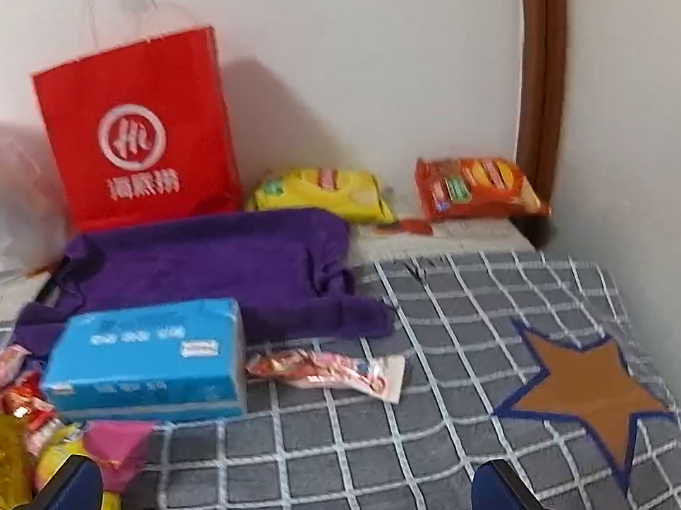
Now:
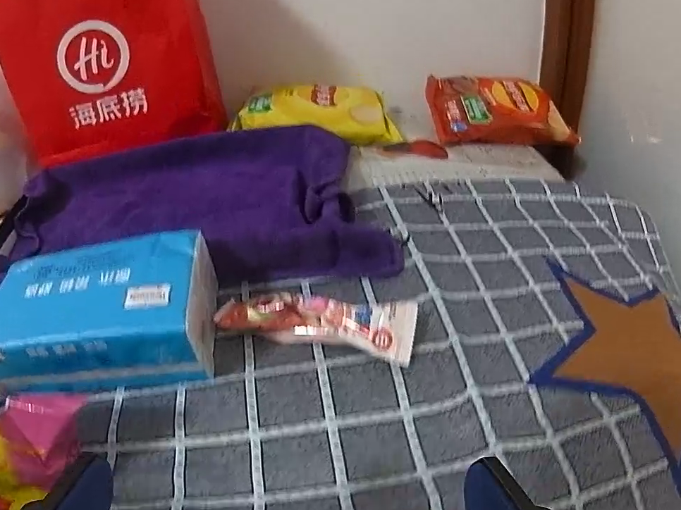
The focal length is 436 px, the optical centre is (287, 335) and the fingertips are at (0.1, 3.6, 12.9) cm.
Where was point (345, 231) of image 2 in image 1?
[347, 301]
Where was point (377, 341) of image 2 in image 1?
[374, 386]
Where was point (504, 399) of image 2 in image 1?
[473, 427]
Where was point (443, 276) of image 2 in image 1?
[425, 335]
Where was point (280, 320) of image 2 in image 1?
[298, 370]
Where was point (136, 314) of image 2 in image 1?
[192, 361]
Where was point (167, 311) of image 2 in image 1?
[217, 360]
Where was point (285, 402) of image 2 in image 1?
[304, 431]
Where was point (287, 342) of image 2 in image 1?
[303, 387]
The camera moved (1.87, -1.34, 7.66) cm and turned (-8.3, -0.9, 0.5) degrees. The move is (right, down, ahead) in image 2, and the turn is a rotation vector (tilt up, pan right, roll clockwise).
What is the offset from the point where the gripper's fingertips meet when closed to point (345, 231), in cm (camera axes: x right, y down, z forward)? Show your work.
Same point in image 1: (347, 301)
Lens distortion: too large to triangulate
Depth by eye ≈ 28.5 cm
Right of the camera ≈ 3.9 cm
Down from the camera ≈ -7.0 cm
From the fingertips = (right, down, depth) - fingertips = (3.9, -7.0, 28.5) - (0.1, 3.6, 12.9) = (3.8, -10.6, 15.6) cm
Between the fingers? no
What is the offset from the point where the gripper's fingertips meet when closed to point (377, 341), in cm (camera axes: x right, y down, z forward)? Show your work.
Same point in image 1: (374, 386)
Lens distortion: small
Corrected for the turn = (374, 386) rotated by (8.3, 0.9, -0.5) degrees = (381, 322)
Shift in y = 322 - 341 = -19 px
Pixels from centre = 322 - 335 = -13 px
Depth = (focal length * move down - pixels from centre * move ahead) / shift = (436 * (-1.34) - (-13) * 7.66) / (-19) = (-584.24 - (-99.58)) / (-19) = -484.66 / (-19) = 25.5 cm
Right of the camera = (x - centre x) * depth / focal length = (377 - 287) * 25.5 / 436 = 5.3 cm
Down from the camera = (y - centre y) * depth / focal length = (341 - 335) * 25.5 / 436 = 0.4 cm
From the fingertips = (right, down, depth) - fingertips = (5.3, 0.4, 25.5) - (0.1, 3.6, 12.9) = (5.2, -3.2, 12.6) cm
Between the fingers? no
